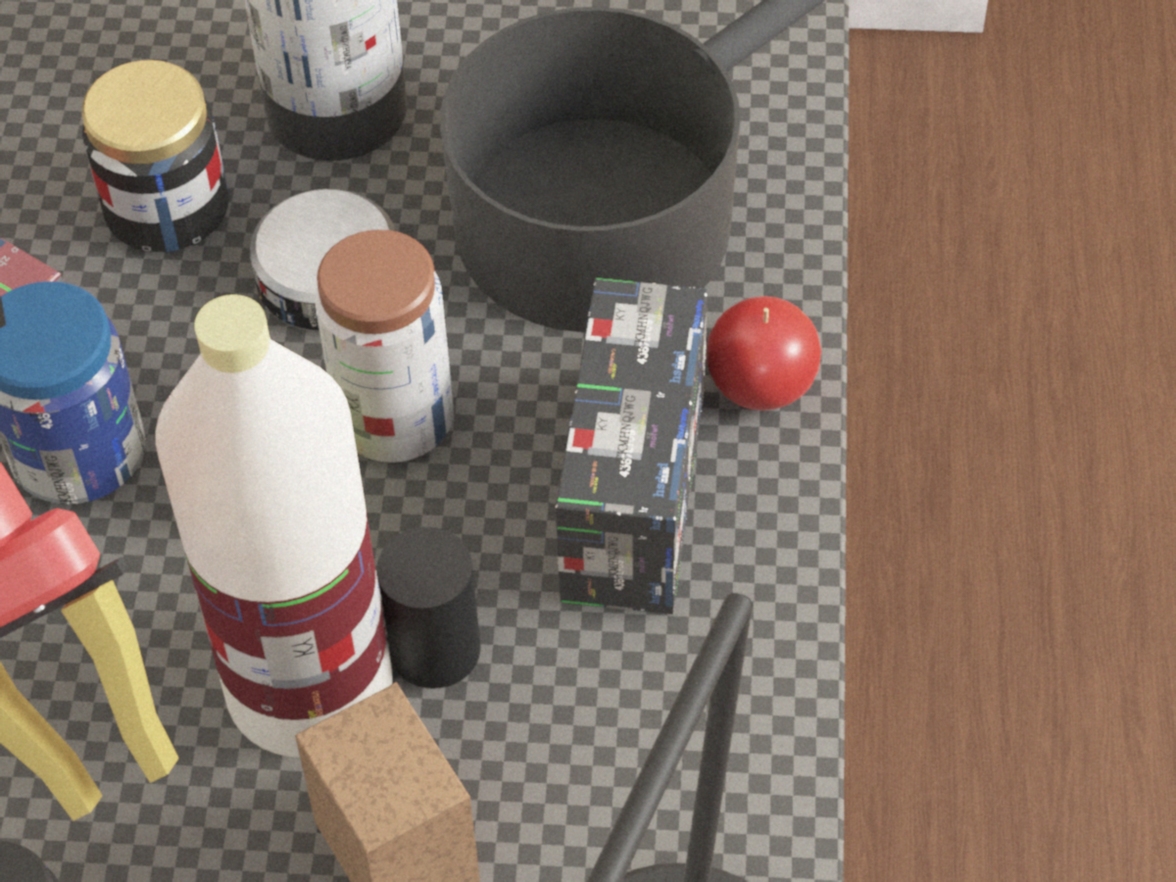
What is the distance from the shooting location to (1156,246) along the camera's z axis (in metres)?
2.541

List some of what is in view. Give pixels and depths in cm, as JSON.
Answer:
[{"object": "jar", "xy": [66, 395], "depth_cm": 132.1}, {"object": "box", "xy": [387, 795], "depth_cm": 118.8}]

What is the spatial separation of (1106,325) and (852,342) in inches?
9.91

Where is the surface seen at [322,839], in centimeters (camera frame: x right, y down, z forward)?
(-13.4, 20.2, 127.9)

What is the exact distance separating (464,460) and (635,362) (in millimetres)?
134

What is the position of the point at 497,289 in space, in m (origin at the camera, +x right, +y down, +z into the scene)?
(-0.052, -0.088, 1.461)

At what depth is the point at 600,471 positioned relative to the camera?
4.238ft

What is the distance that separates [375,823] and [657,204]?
1.578 ft

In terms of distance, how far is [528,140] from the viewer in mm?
1541

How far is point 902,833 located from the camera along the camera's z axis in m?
2.175

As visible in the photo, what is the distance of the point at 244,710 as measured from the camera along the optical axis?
1.283m

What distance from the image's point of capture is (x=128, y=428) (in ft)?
4.519

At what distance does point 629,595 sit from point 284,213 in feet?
1.050

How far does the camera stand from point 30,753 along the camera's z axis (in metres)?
1.084

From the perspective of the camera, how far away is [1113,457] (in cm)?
239.5

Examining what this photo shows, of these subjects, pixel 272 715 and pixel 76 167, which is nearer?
pixel 272 715

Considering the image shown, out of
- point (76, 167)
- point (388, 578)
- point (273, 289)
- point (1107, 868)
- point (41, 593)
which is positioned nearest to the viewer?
point (41, 593)
